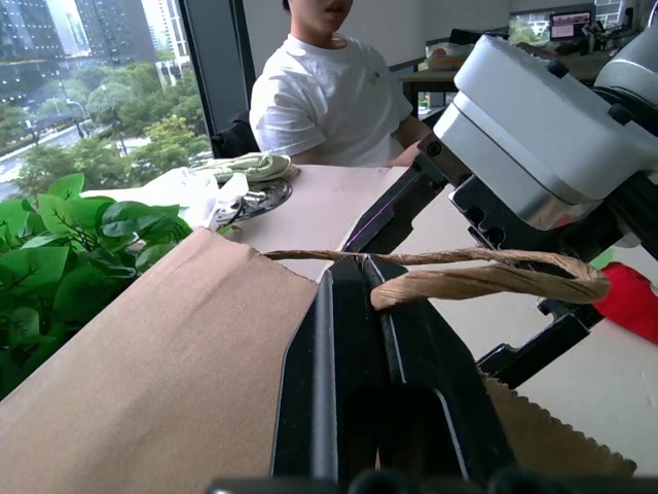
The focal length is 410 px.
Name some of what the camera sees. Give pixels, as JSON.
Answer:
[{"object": "cord handle", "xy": [484, 276]}]

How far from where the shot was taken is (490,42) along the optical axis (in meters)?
0.10

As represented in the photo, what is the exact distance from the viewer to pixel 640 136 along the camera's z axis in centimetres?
9.7

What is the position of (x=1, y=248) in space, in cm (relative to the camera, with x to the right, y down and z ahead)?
(-29.0, -0.5, 35.4)

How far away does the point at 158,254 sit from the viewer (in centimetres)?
39.7

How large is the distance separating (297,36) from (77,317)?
0.79 m

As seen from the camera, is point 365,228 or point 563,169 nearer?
point 563,169

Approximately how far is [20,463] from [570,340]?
0.18 m

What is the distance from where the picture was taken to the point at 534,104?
96 mm

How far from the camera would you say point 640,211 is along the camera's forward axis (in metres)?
0.10

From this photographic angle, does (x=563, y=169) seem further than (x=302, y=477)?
Yes

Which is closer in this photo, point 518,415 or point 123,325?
point 518,415

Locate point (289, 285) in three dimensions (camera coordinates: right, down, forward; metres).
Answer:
(-0.013, 0.010, 0.128)

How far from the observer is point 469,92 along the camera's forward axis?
0.10m

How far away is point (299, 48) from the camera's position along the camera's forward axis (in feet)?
2.96

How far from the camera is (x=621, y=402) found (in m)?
0.25

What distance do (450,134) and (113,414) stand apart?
0.414 ft
